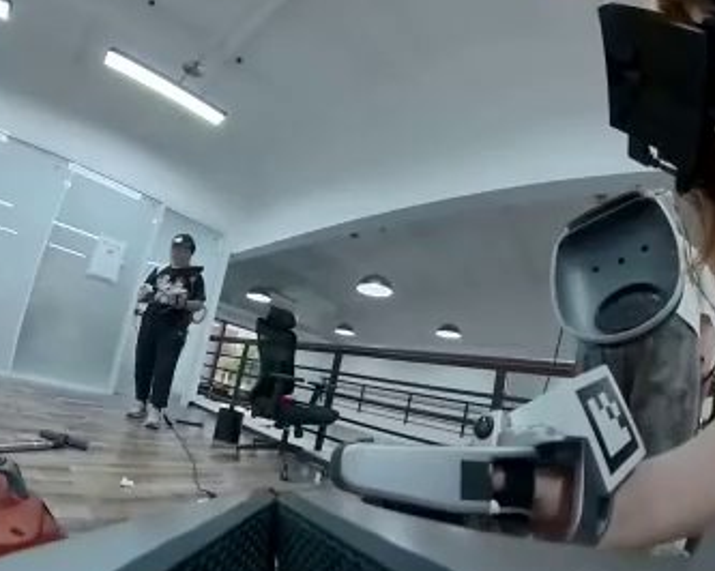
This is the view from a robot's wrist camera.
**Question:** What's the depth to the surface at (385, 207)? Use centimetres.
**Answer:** ~296.0 centimetres

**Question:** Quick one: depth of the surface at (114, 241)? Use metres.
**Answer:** ~3.056 metres

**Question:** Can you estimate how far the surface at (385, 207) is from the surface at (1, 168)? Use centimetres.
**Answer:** ~395.3 centimetres

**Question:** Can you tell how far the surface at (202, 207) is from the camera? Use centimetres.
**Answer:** ~401.9 centimetres

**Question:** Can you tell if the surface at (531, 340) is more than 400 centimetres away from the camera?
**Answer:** Yes

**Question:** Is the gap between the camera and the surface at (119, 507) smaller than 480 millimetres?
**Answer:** No

